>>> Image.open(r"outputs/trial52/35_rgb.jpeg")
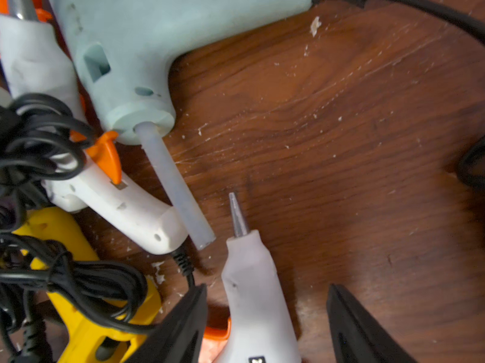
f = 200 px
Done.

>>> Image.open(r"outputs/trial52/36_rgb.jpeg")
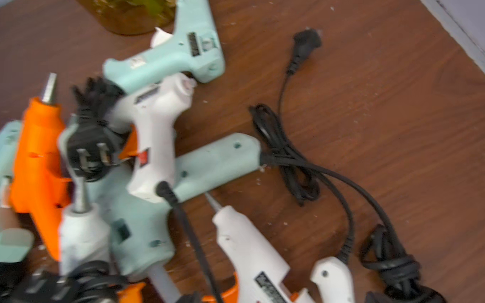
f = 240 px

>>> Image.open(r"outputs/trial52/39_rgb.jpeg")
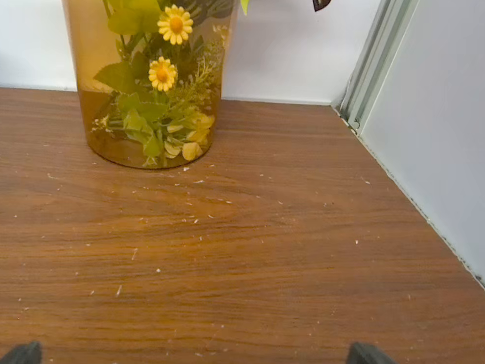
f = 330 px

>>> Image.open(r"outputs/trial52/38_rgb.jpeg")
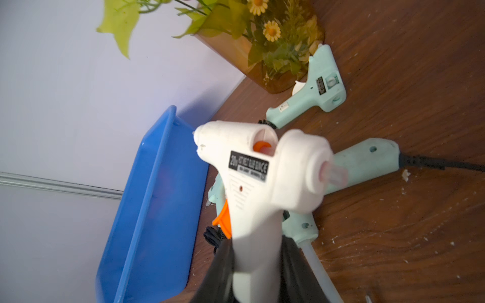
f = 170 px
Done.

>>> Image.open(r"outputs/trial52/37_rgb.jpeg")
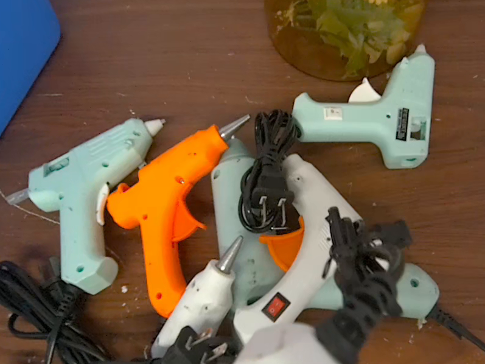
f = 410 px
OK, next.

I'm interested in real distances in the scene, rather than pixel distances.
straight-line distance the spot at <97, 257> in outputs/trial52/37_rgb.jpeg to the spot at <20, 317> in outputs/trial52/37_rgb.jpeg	8.4 centimetres.
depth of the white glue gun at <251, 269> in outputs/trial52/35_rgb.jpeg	11.3 centimetres.
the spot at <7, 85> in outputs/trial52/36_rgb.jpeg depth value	35.4 centimetres.
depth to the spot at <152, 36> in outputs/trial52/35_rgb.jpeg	12.0 centimetres.
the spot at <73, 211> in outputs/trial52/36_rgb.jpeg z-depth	19.0 centimetres.
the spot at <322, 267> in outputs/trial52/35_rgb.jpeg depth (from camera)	11.7 centimetres.
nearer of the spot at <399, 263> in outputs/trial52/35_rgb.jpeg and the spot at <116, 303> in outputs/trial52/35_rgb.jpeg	The spot at <399, 263> in outputs/trial52/35_rgb.jpeg.
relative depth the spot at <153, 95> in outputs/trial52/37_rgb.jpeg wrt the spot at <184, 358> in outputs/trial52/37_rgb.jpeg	17.7 centimetres.
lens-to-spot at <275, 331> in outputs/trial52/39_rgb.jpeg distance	22.1 centimetres.
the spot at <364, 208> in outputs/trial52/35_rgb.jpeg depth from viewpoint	11.1 centimetres.
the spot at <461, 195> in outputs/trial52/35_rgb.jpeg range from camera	9.7 centimetres.
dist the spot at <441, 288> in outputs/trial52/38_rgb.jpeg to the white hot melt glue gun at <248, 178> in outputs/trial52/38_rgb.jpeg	17.4 centimetres.
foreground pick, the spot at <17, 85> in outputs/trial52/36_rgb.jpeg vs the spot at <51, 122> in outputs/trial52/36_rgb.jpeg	The spot at <51, 122> in outputs/trial52/36_rgb.jpeg.
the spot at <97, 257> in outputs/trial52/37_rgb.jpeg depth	30.6 centimetres.
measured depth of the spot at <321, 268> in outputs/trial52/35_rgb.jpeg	11.7 centimetres.
